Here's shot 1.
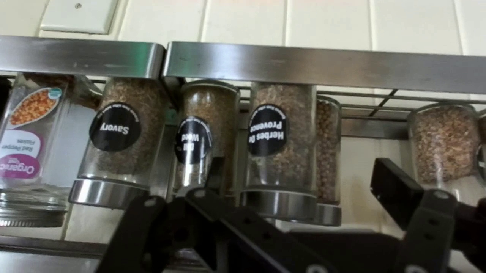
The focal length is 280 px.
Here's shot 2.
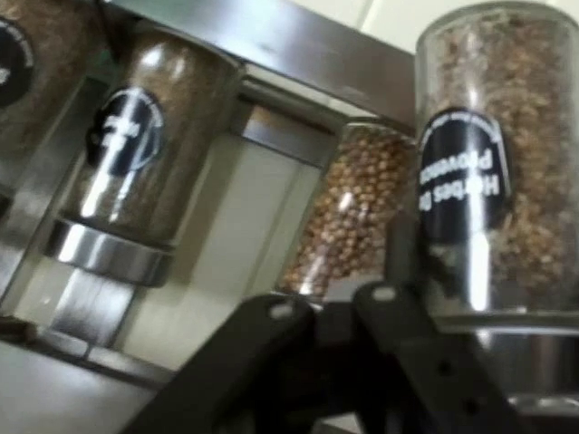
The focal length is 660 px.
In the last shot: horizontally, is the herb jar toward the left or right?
right

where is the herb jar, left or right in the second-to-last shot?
left

